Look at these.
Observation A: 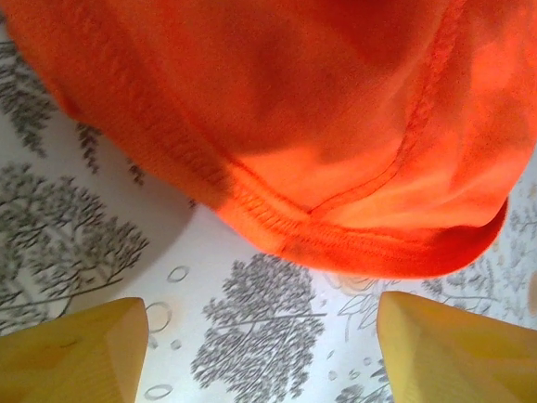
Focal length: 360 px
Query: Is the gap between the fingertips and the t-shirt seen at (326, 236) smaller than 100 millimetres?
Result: Yep.
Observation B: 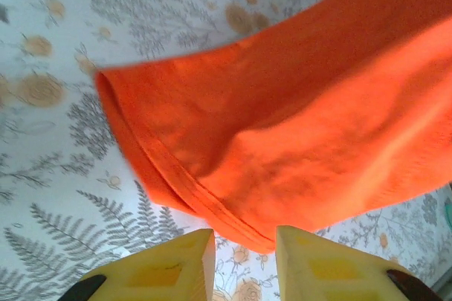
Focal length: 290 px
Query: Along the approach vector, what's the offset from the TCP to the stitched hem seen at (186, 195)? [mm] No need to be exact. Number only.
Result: 135
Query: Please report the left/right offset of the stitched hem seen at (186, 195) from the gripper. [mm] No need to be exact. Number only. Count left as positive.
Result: 49
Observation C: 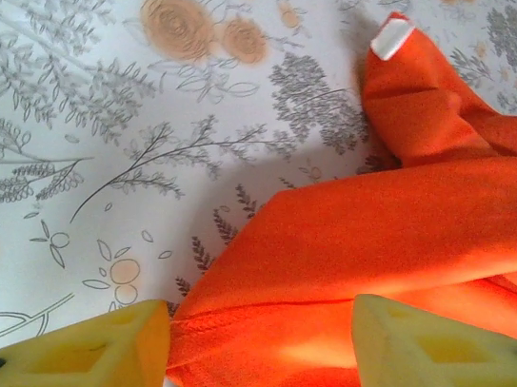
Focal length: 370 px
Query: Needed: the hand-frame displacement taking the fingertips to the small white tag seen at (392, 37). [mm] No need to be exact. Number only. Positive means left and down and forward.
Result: -86, -51, 182
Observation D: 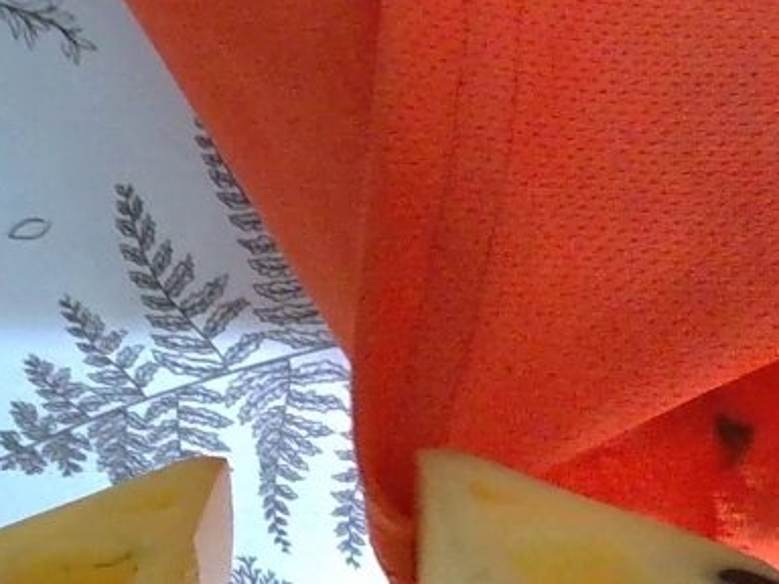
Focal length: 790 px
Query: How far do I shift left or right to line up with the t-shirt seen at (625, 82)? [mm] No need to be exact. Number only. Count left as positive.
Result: -34
